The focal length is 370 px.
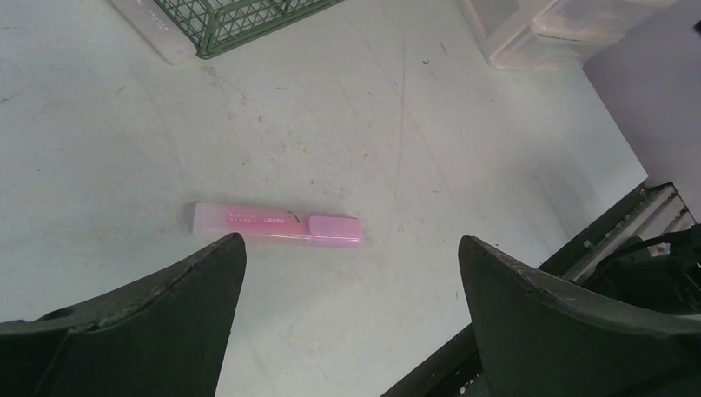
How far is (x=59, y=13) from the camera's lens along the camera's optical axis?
0.25 meters

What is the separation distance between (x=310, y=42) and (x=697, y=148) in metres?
0.63

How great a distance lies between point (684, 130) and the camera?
58.0 centimetres

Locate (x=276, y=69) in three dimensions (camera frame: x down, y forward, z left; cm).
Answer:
(-10.9, 31.5, 6.2)

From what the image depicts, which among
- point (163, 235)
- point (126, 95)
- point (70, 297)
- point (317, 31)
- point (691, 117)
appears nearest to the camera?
point (70, 297)

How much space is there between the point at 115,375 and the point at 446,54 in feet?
1.48

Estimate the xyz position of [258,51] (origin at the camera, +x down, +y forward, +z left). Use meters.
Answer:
(-0.123, 0.312, 0.077)

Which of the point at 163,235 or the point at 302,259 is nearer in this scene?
the point at 163,235

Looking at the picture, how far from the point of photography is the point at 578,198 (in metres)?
0.47

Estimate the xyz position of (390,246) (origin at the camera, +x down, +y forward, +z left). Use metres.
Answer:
(0.039, 0.303, -0.033)

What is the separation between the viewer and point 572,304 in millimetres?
79

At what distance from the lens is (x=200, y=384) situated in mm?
108

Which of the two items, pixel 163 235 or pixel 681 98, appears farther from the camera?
pixel 681 98

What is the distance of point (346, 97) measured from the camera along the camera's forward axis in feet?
1.11

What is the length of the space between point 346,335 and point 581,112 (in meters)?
0.51

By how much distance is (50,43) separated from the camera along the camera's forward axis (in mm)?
237

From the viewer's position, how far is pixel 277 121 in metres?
0.30

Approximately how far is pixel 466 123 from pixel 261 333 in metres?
0.30

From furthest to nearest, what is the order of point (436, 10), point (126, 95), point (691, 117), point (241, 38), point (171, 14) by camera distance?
1. point (691, 117)
2. point (436, 10)
3. point (241, 38)
4. point (171, 14)
5. point (126, 95)

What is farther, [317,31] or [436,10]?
[436,10]

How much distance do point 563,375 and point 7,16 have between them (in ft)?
1.09

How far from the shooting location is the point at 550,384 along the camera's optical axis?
0.08 meters

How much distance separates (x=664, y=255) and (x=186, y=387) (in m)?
0.45
